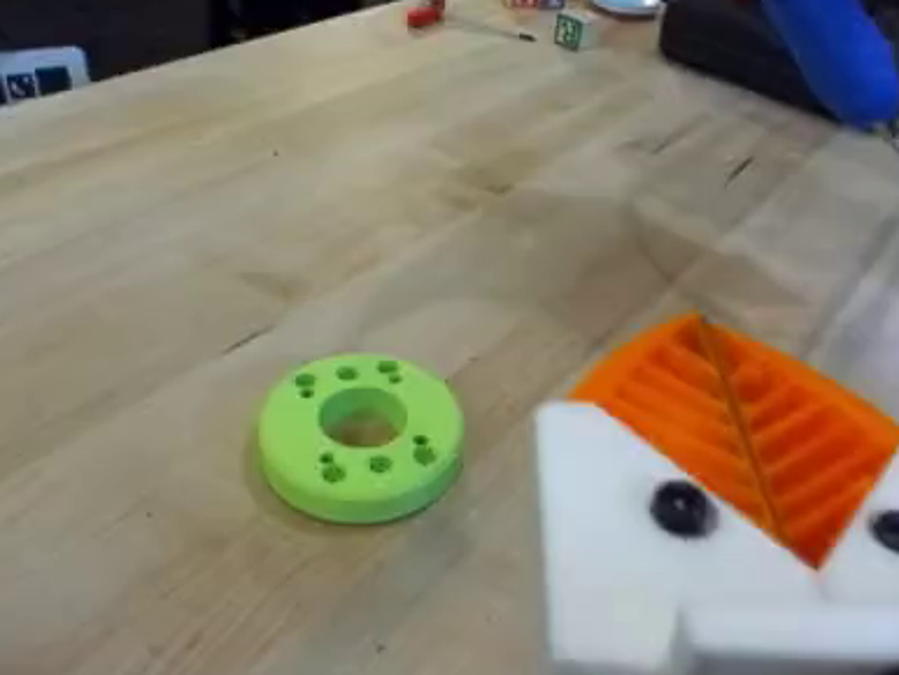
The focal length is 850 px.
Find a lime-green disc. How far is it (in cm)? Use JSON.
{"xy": [364, 420], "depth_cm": 38.9}
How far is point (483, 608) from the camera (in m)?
0.324
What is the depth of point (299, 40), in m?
0.773
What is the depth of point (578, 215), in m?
0.575
